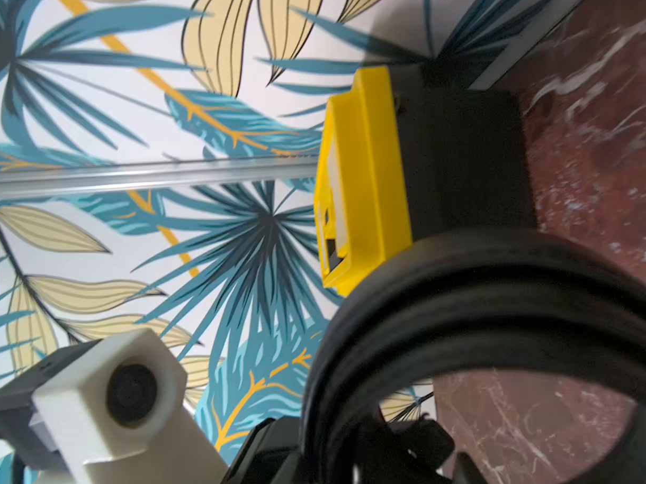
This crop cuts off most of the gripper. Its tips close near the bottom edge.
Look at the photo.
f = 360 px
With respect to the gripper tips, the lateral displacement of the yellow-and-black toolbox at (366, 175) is one centimetre to the left.
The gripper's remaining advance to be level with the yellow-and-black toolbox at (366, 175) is twenty-three centimetres.
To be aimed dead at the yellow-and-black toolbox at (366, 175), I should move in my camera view up.
